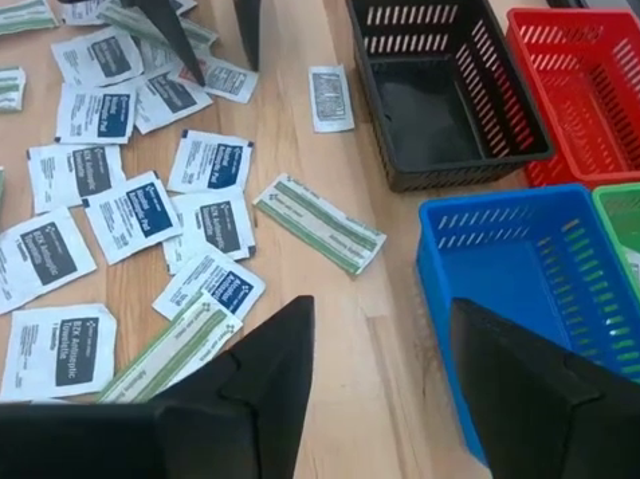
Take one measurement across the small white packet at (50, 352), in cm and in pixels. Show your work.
Real span ≈ 5.6 cm
Opposite edges: (7, 355), (114, 349)
Apparent span = √((114 - 7)² + (355 - 349)²) = 107 px
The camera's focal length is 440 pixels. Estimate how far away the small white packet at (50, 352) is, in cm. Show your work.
Distance from the camera = focal length · real span / apparent span = 440 · 5.6 / 107 = 23.0 cm
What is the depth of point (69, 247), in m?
0.267
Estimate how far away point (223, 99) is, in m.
0.329
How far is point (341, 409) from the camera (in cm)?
25.2
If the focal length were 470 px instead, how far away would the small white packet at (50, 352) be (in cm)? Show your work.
Distance from the camera = focal length · real span / apparent span = 470 · 5.6 / 107 = 24.6 cm
